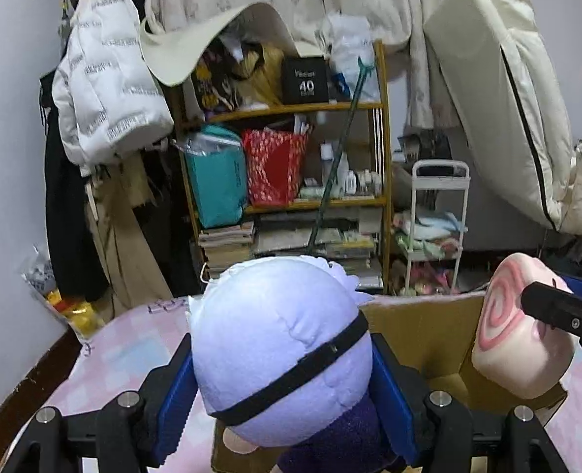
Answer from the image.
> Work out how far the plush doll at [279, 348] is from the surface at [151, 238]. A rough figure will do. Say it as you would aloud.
One hundred seven centimetres
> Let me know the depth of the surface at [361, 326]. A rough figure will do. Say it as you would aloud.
Ten centimetres
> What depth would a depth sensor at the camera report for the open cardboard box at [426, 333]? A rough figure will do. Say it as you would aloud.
Twenty-six centimetres
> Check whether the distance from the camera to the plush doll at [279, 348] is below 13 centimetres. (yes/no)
Yes
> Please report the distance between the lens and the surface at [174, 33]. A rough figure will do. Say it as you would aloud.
Eighty-six centimetres
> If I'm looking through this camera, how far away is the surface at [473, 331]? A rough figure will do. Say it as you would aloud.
Twenty-six centimetres
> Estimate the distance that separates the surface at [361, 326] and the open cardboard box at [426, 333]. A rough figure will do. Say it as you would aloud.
Twenty-one centimetres
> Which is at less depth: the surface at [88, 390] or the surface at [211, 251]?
The surface at [88, 390]
